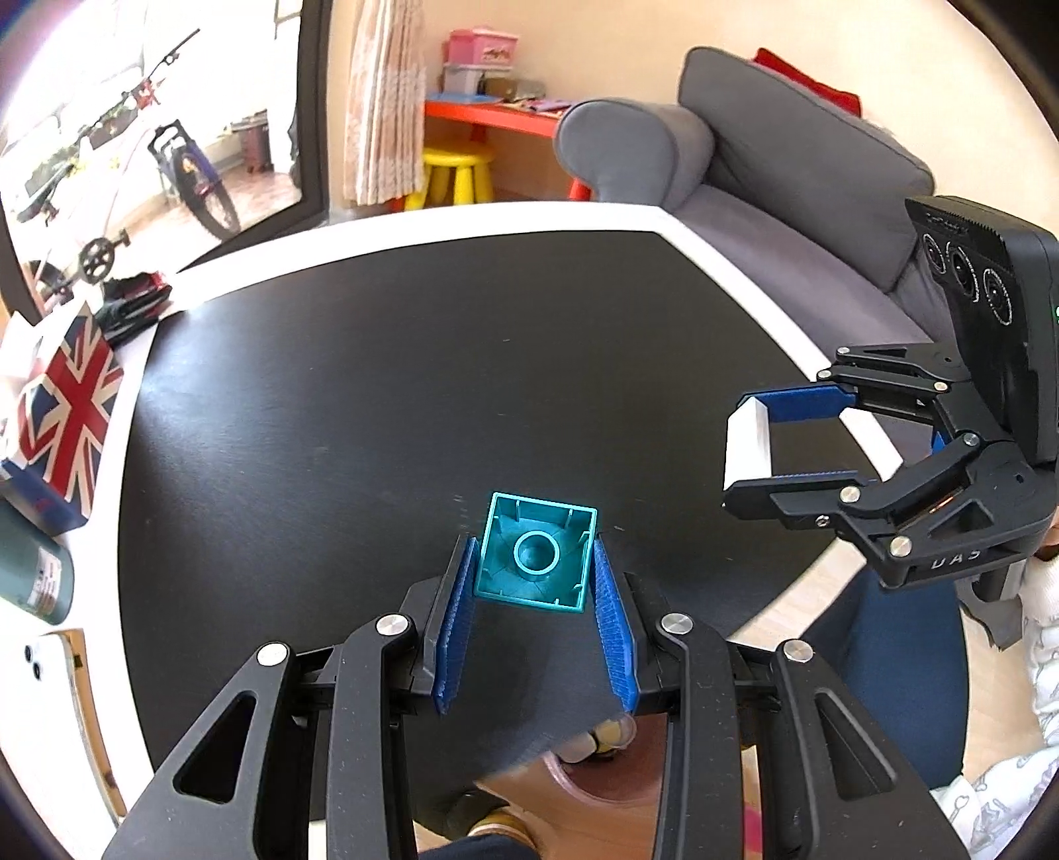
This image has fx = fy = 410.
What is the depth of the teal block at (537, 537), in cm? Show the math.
Physical span ~ 3.1 cm
Edge pixels: (527, 605), (544, 501)
Span in pixels = sqrt((544 - 527)**2 + (605 - 501)**2) = 105 px
Distance = focal length * physical span / span in pixels = 410 * 3.1 / 105 = 12.1 cm
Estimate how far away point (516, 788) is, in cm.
45.0
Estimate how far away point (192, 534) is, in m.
0.180
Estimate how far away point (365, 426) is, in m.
0.246
